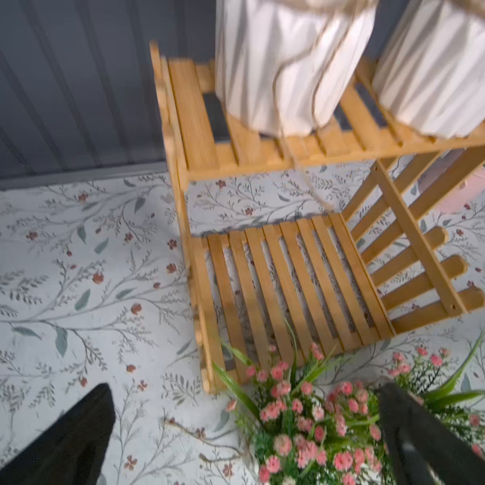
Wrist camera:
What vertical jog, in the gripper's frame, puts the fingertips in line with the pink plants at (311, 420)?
144 mm down
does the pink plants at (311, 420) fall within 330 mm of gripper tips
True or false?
true
